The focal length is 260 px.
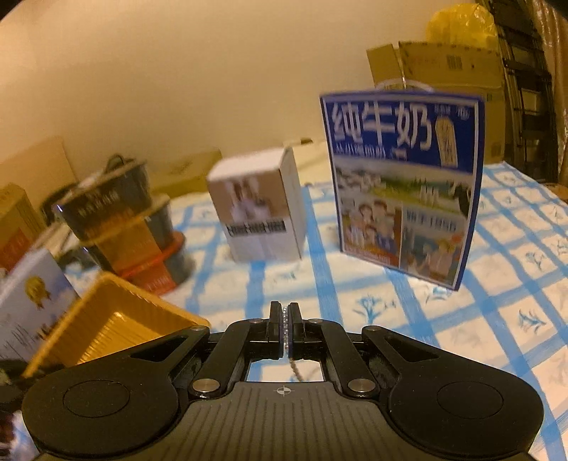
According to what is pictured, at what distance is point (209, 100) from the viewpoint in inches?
40.57

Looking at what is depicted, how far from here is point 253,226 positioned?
1.518 feet

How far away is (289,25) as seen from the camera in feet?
2.75

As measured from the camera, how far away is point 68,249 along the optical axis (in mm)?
635

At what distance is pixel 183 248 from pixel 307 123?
0.88 metres

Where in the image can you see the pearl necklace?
(285, 329)

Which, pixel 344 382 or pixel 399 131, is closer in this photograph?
pixel 344 382

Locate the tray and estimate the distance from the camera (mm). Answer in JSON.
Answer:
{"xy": [117, 319], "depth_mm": 369}

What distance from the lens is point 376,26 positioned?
2.673 ft

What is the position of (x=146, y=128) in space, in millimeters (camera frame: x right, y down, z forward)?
(-663, -567, 1077)

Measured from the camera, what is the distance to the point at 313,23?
0.83 meters

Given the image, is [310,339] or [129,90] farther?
[129,90]

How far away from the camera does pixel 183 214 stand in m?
0.78

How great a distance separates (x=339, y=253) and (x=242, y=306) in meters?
0.20

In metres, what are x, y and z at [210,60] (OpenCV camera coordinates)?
(-0.317, -0.806, 0.923)

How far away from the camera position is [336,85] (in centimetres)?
100.3

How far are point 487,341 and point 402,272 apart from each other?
0.18 meters

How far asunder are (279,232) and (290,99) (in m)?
0.85
